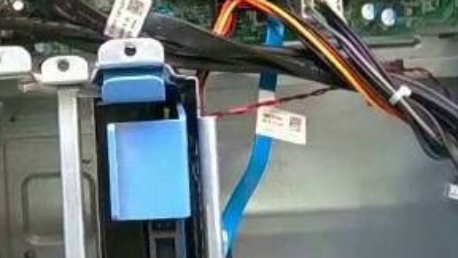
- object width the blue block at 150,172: 2.1 cm.
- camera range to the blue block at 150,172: 16.7 cm.
